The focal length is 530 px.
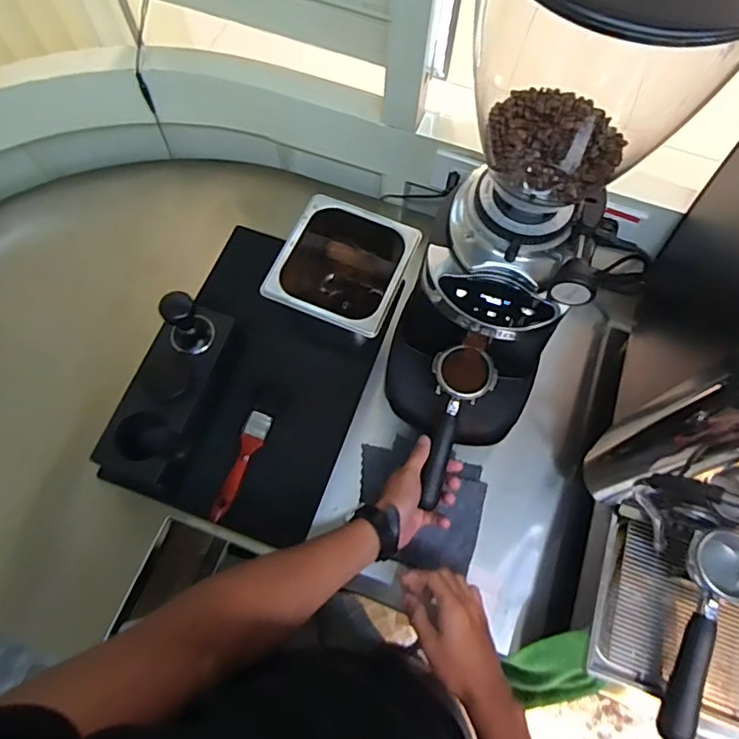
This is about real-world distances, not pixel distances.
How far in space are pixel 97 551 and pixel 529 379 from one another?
1932mm

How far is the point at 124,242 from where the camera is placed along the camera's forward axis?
120.9cm

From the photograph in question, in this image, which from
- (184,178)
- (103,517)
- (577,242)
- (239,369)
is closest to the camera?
(577,242)

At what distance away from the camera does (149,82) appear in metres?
0.839

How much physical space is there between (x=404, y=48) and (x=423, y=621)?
666 mm

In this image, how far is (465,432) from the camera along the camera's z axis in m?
0.735

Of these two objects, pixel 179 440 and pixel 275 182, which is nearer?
pixel 179 440

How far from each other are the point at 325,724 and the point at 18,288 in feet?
3.383

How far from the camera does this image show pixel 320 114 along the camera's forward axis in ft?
3.033

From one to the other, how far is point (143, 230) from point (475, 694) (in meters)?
1.103

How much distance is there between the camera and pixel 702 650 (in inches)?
21.18

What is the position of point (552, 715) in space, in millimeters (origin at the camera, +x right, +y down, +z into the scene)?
(466, 882, 1356)

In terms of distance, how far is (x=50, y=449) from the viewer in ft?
4.455

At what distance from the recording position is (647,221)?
0.743 metres

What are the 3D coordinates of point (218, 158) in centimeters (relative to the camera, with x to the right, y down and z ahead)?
(-28.3, -39.6, 99.7)

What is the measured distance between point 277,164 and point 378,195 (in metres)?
0.212

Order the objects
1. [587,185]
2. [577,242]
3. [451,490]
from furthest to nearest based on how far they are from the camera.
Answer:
[451,490], [577,242], [587,185]

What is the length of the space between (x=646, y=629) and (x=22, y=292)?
48.55 inches

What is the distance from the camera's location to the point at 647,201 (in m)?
0.723

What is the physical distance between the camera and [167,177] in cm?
105.5

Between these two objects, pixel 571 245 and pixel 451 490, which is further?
pixel 451 490

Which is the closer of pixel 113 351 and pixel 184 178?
pixel 184 178

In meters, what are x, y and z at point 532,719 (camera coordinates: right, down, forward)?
(0.412, 0.887, 1.347)
